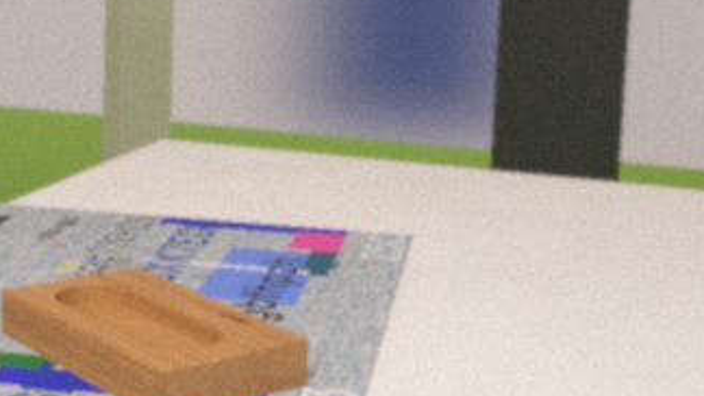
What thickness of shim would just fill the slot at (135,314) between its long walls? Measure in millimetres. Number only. 33
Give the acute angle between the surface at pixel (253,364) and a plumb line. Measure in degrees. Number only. 1
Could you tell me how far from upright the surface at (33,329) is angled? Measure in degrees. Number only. 0
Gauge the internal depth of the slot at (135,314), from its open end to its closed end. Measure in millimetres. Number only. 8
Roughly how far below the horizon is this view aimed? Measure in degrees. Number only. 12
